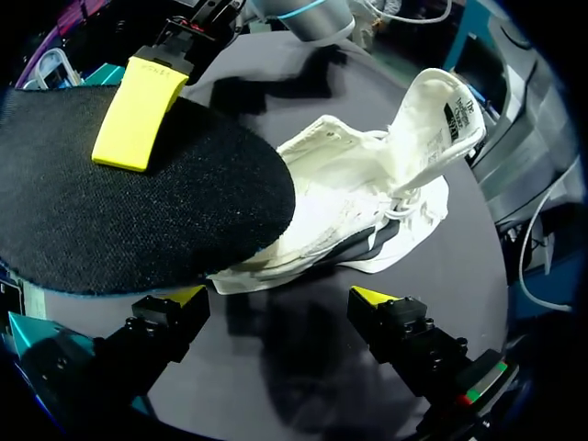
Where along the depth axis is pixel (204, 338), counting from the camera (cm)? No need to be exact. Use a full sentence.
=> From the viewpoint of this photo, pixel (204, 338) is 16 cm away.
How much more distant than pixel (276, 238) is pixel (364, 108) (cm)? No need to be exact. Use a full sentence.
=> Measured from the camera, pixel (364, 108) sits behind pixel (276, 238) by 21 cm.
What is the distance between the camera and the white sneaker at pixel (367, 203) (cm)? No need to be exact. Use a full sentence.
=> The distance from the camera to the white sneaker at pixel (367, 203) is 10 cm.
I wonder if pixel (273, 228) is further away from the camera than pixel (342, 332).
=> no
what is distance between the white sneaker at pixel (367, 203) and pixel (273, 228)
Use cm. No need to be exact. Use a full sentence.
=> The distance of the white sneaker at pixel (367, 203) from pixel (273, 228) is about 6 cm.
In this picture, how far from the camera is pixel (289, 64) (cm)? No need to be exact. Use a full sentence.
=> From the lens, pixel (289, 64) is about 35 cm away.
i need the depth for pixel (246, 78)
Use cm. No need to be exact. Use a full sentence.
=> The photo places pixel (246, 78) at a depth of 32 cm.
